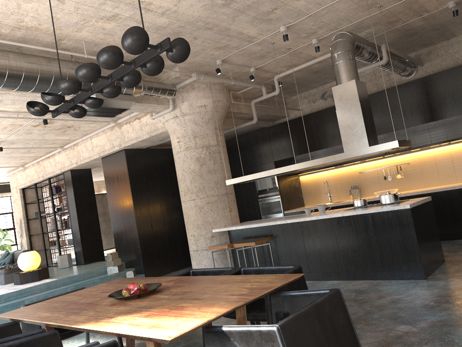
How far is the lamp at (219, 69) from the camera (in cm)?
681.3
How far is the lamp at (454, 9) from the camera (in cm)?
615.0
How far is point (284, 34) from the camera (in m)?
5.851
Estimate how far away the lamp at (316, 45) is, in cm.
663.0
